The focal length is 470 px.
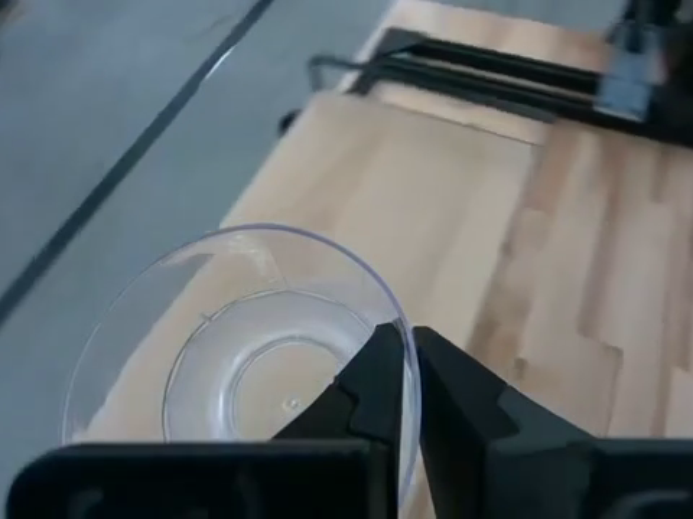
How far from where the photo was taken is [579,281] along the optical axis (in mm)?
470

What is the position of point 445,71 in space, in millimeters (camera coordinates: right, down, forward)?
(134, -254, 627)

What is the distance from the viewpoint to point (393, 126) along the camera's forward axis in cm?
39.2

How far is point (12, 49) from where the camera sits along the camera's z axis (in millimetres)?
2239

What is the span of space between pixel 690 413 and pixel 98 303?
1528 millimetres

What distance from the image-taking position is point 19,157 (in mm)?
1859

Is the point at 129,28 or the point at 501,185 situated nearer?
the point at 501,185

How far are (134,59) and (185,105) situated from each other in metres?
0.436

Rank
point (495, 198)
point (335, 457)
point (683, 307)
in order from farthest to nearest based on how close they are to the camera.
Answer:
point (683, 307), point (495, 198), point (335, 457)

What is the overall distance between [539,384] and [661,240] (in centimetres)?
22.0

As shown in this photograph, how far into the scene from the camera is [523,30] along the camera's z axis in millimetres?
689

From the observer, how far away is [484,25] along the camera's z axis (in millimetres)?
703

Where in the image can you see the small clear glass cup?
(244, 362)

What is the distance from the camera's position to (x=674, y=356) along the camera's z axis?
0.423 meters

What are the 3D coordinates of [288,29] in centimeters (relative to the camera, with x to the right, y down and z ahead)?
(-26.9, -105.9, 216.3)

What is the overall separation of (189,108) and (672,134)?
70.34 inches

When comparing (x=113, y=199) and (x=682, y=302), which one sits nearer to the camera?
(x=682, y=302)

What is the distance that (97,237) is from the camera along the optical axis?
63.79 inches
